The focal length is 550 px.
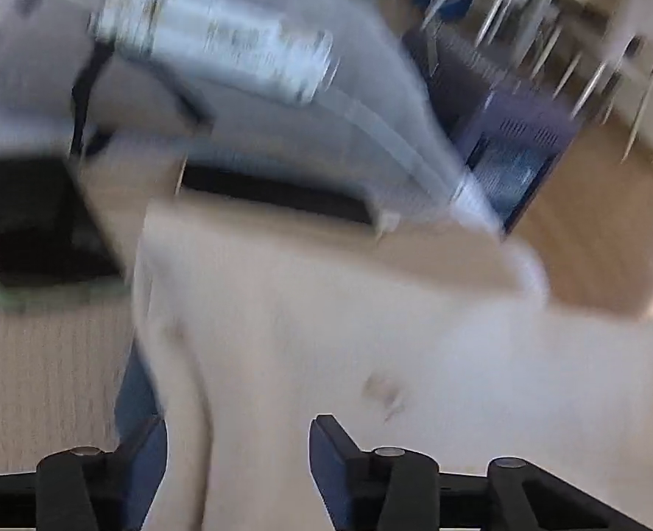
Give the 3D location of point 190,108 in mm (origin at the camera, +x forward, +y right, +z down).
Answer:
(373, -94, -113)

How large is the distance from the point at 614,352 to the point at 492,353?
0.10m

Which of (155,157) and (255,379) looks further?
(155,157)

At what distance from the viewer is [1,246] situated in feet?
0.89

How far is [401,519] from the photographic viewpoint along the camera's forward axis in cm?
7.2

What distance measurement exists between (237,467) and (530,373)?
0.489 ft

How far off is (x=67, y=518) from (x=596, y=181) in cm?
219.8

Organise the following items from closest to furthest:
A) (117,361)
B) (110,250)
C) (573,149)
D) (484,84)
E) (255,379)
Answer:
(255,379), (117,361), (110,250), (484,84), (573,149)

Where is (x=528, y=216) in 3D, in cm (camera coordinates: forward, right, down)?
(145.6, 56.4, -14.0)

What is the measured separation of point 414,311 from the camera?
24.0 centimetres

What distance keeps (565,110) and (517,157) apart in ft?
0.40

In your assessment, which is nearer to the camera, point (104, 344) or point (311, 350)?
point (311, 350)

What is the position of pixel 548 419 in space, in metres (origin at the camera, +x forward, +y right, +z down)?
(0.256, 0.114, 0.075)

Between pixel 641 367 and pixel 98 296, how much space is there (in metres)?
0.31

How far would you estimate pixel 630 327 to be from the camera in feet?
0.96

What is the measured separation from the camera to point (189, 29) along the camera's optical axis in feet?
1.23

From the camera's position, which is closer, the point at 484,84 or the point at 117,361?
the point at 117,361

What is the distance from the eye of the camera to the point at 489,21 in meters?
2.28

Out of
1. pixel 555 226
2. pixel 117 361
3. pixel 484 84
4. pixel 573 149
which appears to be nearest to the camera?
pixel 117 361

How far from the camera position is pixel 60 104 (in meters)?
0.34

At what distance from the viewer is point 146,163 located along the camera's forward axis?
383 millimetres

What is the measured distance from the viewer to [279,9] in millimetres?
488

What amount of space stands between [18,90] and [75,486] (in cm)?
35.8
